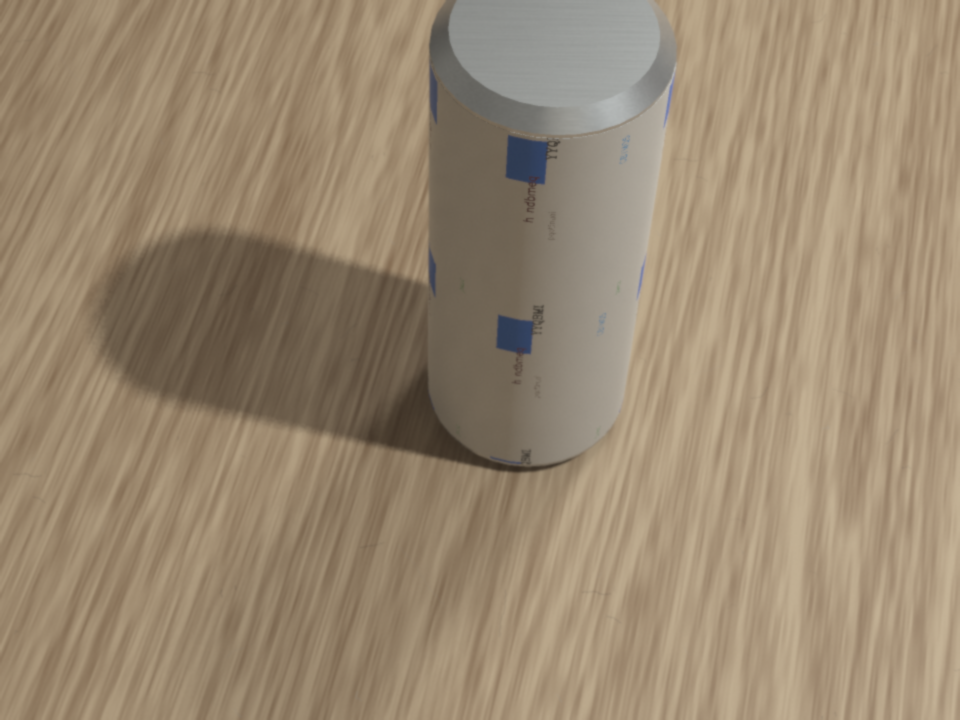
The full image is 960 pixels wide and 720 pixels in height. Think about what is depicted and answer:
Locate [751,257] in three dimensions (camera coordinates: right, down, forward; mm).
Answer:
(79, -30, 519)

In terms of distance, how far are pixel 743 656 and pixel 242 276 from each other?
177mm

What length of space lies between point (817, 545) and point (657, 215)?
116 mm

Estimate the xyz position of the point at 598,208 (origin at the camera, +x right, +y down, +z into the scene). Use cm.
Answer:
(2.6, -3.3, 39.0)

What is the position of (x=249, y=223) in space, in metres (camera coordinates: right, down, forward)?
(-0.067, -0.040, 0.522)

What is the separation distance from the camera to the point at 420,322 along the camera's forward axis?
0.502 m

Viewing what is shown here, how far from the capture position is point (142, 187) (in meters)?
0.529

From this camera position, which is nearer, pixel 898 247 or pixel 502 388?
pixel 502 388

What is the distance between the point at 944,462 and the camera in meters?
0.479

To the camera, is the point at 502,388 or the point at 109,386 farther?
the point at 109,386

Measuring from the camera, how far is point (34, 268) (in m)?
0.510

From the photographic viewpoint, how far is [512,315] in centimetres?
41.9

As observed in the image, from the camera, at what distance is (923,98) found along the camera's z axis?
558mm

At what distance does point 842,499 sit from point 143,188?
8.69 inches

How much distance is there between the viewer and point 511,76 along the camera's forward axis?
37.2 cm

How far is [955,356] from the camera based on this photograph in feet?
1.640

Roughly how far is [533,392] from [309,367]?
0.078 meters

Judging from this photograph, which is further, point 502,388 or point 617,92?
point 502,388

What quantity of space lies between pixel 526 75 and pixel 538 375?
0.090 meters

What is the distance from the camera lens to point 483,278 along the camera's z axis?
16.22 inches

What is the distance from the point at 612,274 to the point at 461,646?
10.1 cm

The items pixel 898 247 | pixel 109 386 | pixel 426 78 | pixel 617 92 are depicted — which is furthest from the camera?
pixel 426 78

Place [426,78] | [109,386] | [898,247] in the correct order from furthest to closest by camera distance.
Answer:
[426,78] → [898,247] → [109,386]
